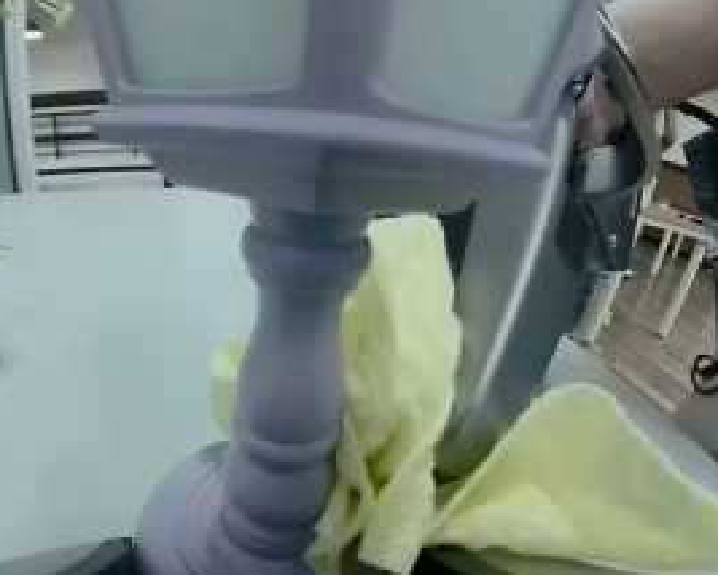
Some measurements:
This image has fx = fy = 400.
distance the lavender lantern-shaped lamp seen at column 297, row 412 and pixel column 84, row 73
In centimeters, please. Use a full sentence. -> Taking depth into account, the lavender lantern-shaped lamp seen at column 297, row 412 and pixel column 84, row 73 are 341.2 cm apart.
Tell me the distance from the viewpoint to the lavender lantern-shaped lamp seen at column 297, row 412. In centimeters, please. Use a full sentence. -> Looking through the camera, the lavender lantern-shaped lamp seen at column 297, row 412 is about 6.0 cm away.
Need the closer of pixel column 493, row 28 and pixel column 197, row 291 to the camera. Use a full sentence. -> Checking pixel column 493, row 28 against pixel column 197, row 291, the one with less depth is pixel column 493, row 28.
how far apart pixel column 22, row 280 and pixel column 493, row 28
In centimeters, please. Use a full sentence. -> The actual distance between pixel column 22, row 280 and pixel column 493, row 28 is close to 30.9 cm.
Need to know if pixel column 173, row 9 is further from the camera than pixel column 22, row 280. -> No.
